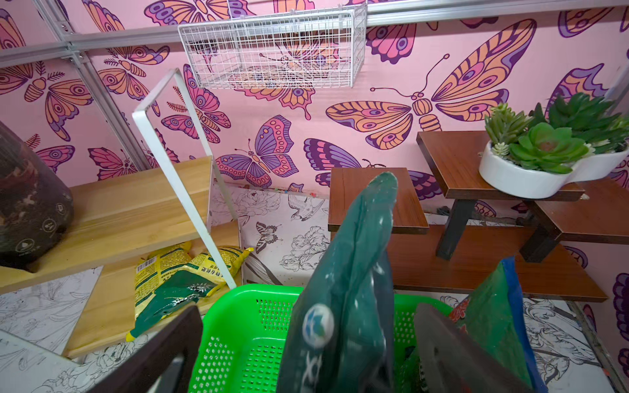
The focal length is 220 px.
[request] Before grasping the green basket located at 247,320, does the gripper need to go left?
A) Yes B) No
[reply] A
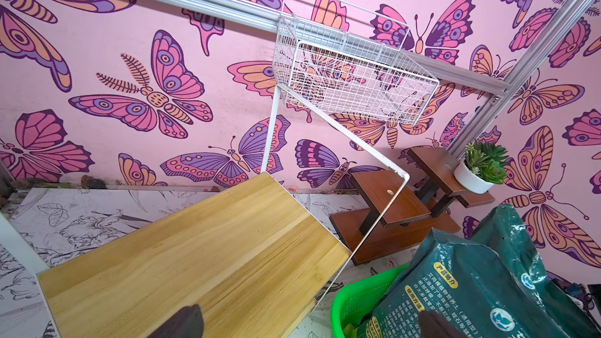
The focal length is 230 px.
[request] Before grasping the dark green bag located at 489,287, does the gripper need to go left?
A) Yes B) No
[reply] B
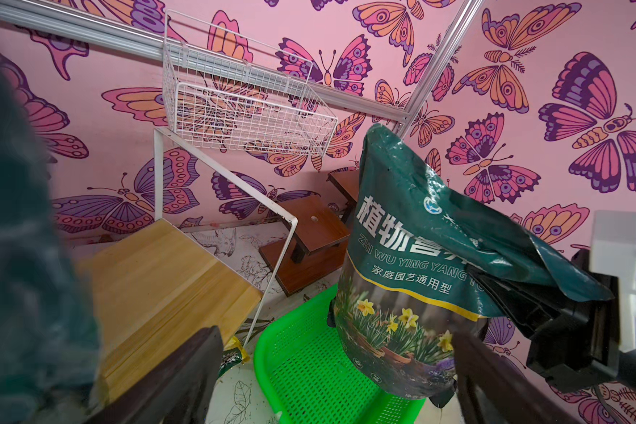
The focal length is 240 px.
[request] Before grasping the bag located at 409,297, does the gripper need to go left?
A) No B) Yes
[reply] A
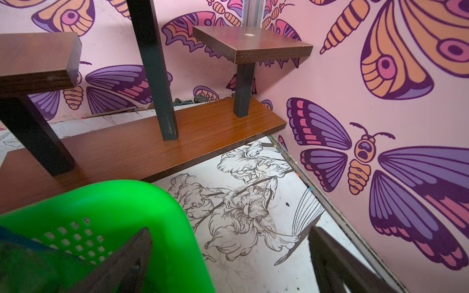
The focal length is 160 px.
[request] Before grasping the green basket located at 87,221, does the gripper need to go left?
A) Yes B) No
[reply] A
